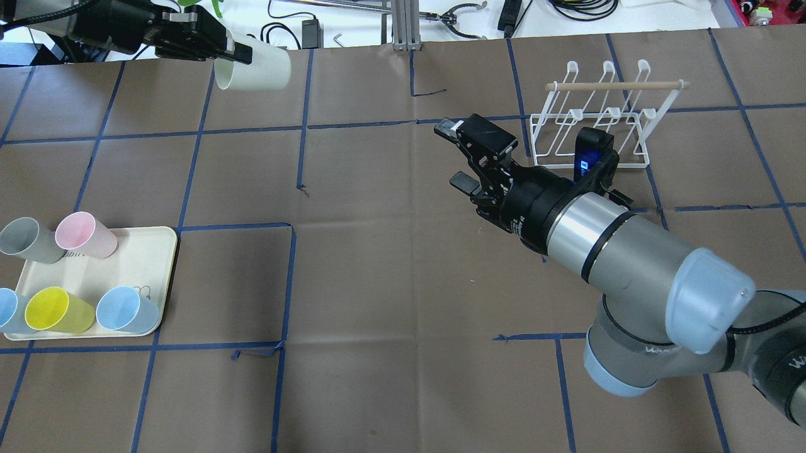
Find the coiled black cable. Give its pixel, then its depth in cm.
(579, 10), 120.8 cm
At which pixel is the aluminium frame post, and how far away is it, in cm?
(405, 34), 102.6 cm
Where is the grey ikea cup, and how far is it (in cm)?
(21, 236), 86.0 cm
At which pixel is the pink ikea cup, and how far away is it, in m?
(80, 230), 0.871 m
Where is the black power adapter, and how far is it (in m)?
(311, 31), 1.214 m
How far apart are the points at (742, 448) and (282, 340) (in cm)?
77.5
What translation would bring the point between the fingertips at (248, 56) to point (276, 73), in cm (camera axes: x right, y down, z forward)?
2.6, 1.2, 3.1
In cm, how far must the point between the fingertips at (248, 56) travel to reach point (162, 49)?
9.9
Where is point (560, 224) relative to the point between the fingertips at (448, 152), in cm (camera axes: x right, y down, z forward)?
8.9, 8.8, -13.3
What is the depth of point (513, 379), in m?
0.746
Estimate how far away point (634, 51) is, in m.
1.036
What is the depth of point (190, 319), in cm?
82.8
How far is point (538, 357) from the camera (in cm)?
76.5
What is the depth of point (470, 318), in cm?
79.7
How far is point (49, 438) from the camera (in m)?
0.752
